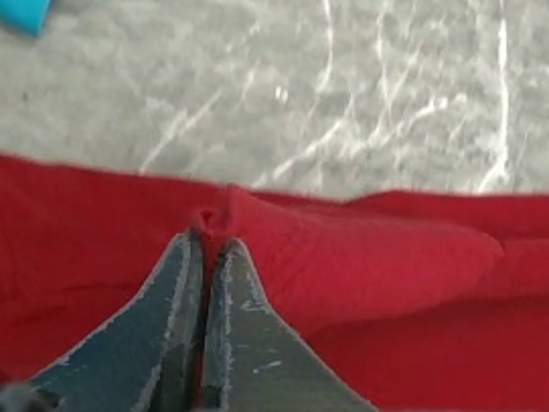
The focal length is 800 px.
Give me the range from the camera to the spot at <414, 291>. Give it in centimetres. 39 cm, roughly.
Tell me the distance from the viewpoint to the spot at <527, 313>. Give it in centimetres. About 45 cm from the camera.
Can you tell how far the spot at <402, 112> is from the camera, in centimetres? 43 cm, roughly.
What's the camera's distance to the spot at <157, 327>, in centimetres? Depth: 10 cm.
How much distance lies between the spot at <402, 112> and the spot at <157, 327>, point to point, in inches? roughly 14 in
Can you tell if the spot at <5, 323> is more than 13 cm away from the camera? yes
